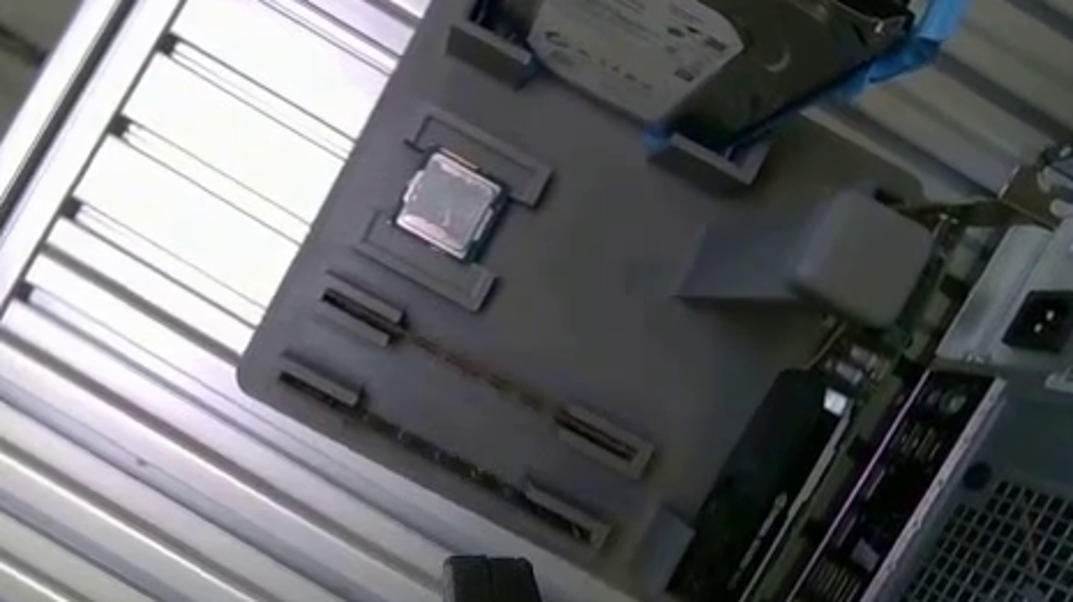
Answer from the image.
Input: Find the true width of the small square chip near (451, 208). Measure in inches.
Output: I'd estimate 1.4 in.
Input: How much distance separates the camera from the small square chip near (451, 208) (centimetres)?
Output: Maybe 35.6 cm.
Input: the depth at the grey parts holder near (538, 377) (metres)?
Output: About 0.367 m.
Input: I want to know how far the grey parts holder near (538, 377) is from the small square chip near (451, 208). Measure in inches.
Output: Roughly 3.0 in.
